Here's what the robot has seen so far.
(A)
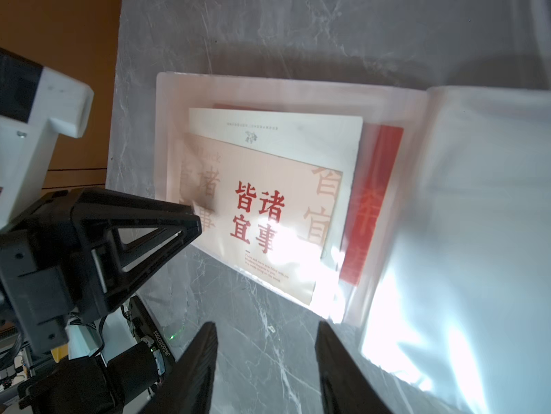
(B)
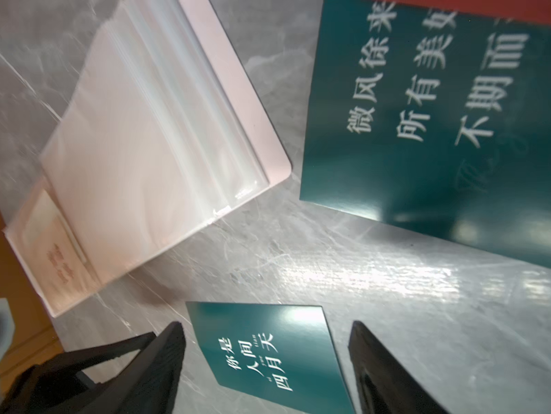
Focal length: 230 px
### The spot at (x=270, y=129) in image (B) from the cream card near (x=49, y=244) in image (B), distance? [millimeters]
347 mm

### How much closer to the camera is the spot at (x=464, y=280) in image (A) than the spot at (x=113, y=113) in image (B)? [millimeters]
57 mm

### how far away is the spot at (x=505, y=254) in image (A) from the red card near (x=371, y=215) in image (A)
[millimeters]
58 mm

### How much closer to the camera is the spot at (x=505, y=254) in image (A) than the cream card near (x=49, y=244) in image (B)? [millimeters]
185 mm

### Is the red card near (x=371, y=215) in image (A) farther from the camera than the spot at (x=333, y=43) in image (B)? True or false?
true

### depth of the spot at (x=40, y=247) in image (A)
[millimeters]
114 mm

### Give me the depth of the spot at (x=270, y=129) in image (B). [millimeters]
134 mm

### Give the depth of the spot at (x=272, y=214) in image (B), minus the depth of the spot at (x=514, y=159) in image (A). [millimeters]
50 mm

